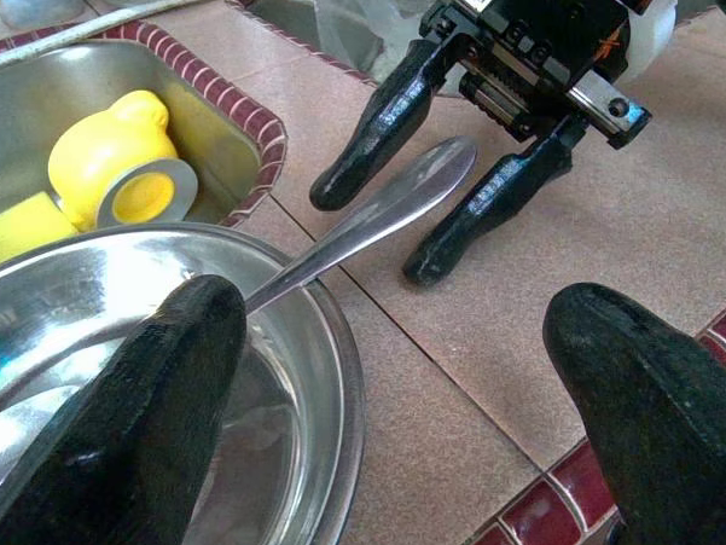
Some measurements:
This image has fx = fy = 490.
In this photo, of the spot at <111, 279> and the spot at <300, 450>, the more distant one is the spot at <111, 279>.
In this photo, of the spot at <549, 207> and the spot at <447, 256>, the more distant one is the spot at <549, 207>.
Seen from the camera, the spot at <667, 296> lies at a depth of 6.8 inches.
